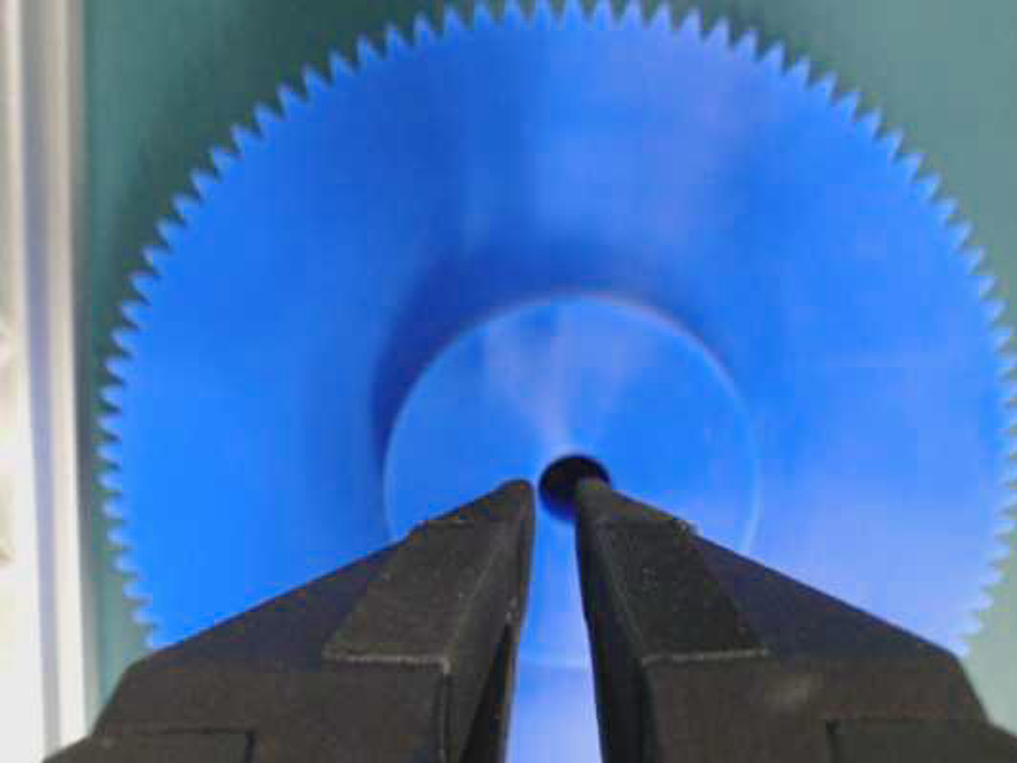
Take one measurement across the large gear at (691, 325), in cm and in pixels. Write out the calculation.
Physical size ~ 15.1 cm
Edge pixels: (129, 323), (1007, 327)
Size in the image = sqrt((1007 - 129)**2 + (327 - 323)**2) = 878 px
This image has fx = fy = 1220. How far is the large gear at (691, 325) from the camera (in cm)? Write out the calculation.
Depth = focal length * physical size / size in the image = 1220 * 15.1 / 878 = 21.0 cm
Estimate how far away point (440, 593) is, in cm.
11.6
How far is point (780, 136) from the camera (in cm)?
20.2
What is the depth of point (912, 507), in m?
0.22
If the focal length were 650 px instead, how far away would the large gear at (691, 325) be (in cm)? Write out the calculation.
Depth = focal length * physical size / size in the image = 650 * 15.1 / 878 = 11.2 cm
